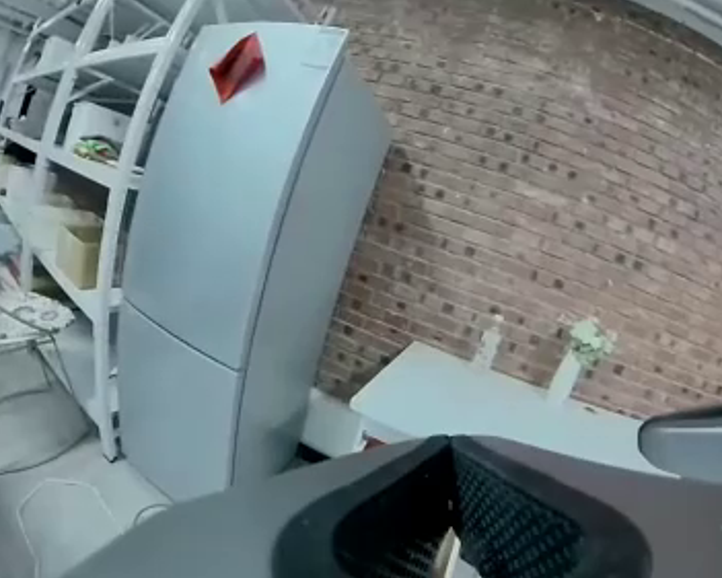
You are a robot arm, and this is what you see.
What's the depth to the spot at pixel column 570, row 27 in cm? Roughly is fine. Use a full sentence.
Answer: The spot at pixel column 570, row 27 has a depth from the camera of 86cm.
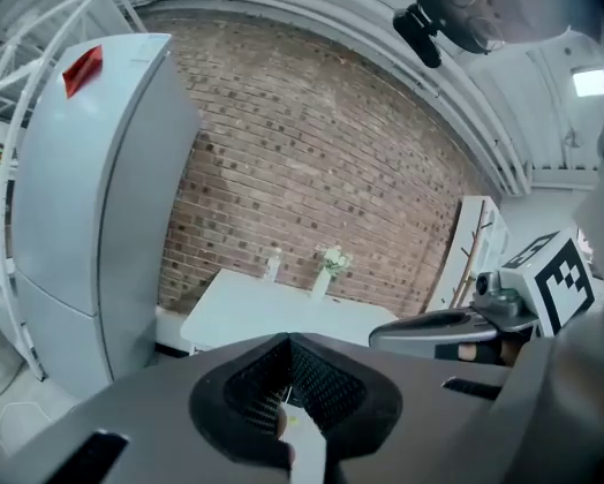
What's the depth to the spot at pixel column 149, row 308 in cm? Roughly is fine. Use a full sentence.
Answer: The spot at pixel column 149, row 308 has a depth from the camera of 70cm.
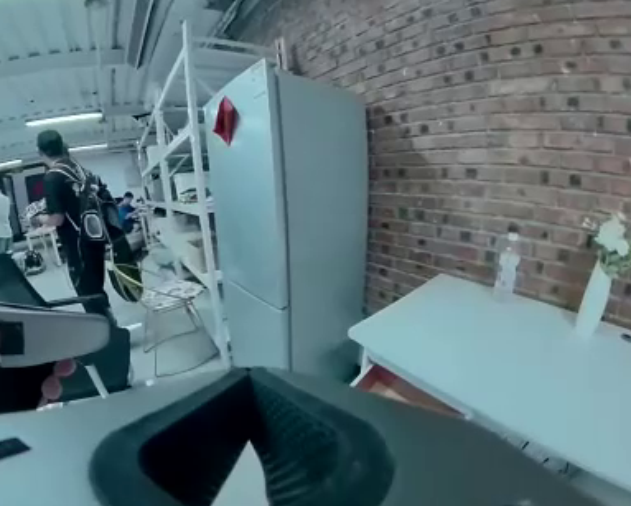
What's the depth to the spot at pixel column 182, row 71 in cm? Roughly is fine. Use a full sentence.
Answer: The spot at pixel column 182, row 71 has a depth from the camera of 109cm.
